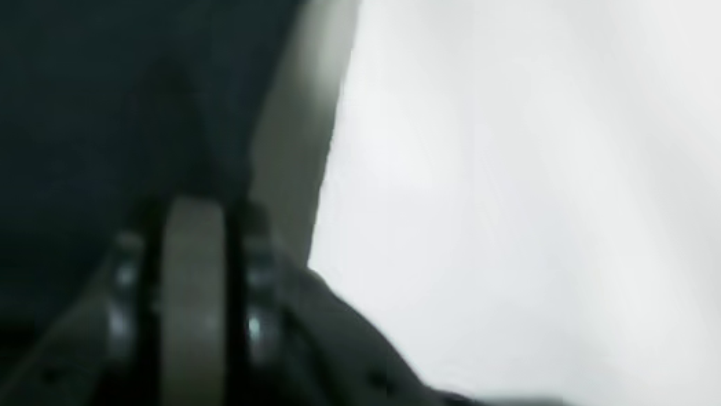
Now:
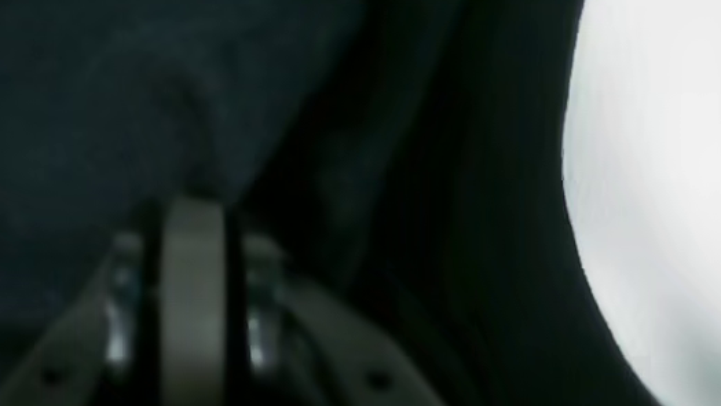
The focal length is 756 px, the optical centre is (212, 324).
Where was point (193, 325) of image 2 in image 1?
moved
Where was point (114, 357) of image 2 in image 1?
on the gripper
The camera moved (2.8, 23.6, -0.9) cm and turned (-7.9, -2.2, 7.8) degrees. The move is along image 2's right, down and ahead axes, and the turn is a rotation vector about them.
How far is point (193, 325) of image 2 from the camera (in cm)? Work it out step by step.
Match in image 1: it moved, so can't triangulate
Depth ~ 9.4 cm
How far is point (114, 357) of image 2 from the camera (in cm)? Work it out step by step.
Match in image 1: it moves with the camera, so can't triangulate
Depth ~ 8.9 cm
